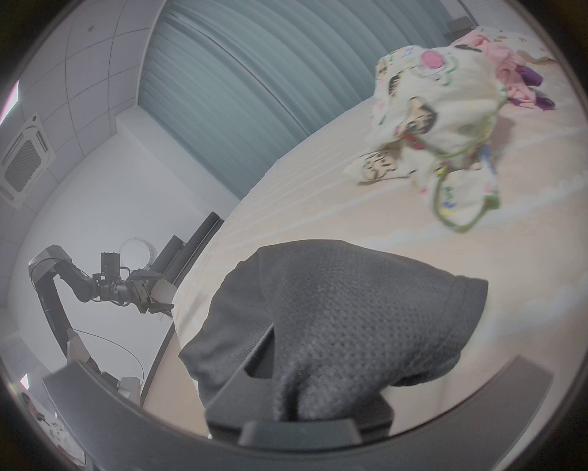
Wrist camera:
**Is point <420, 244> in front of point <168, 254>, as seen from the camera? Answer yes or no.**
yes

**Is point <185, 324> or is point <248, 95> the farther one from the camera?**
point <248, 95>

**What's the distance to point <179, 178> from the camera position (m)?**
2.0 meters

